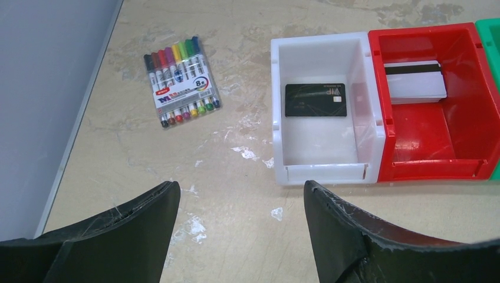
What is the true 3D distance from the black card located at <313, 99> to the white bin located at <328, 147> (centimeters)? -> 7.4 cm
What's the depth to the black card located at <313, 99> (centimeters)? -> 37.0 cm
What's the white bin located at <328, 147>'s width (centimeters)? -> 11.8 cm
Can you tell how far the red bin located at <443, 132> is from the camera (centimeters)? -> 33.3 cm
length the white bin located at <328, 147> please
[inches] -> 7.2 in
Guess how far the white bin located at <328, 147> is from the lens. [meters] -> 0.350 m
